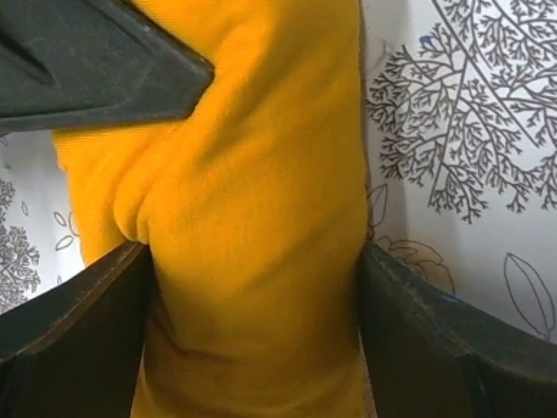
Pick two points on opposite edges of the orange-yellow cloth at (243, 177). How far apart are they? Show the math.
True span ≈ 7.2 cm
Opposite edges: (70, 188), (365, 171)
Span in pixels = sqrt((365 - 70)^2 + (188 - 171)^2) = 295 px
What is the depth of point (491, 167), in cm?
13.4
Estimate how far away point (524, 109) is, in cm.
12.9
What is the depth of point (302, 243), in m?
0.12
